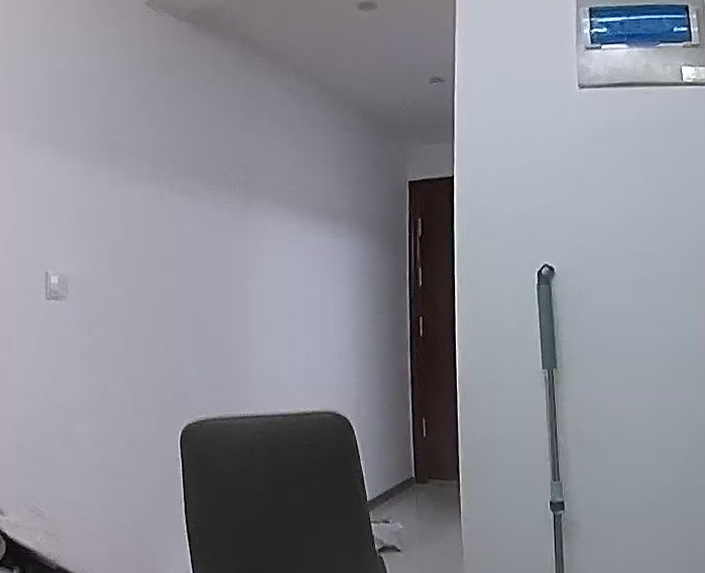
Report the depth value at pixel 93,552.
A) 3 ft B) 6 ft C) 13 ft D) 25 ft
-> B
how far away is pixel 625,43 from pixel 93,552
A) 14 ft B) 7 ft C) 28 ft
-> B
What's the as-the-crow-flies distance from pixel 675,531 to pixel 624,432? (in feet) A rough figure will do.
-> 1 ft
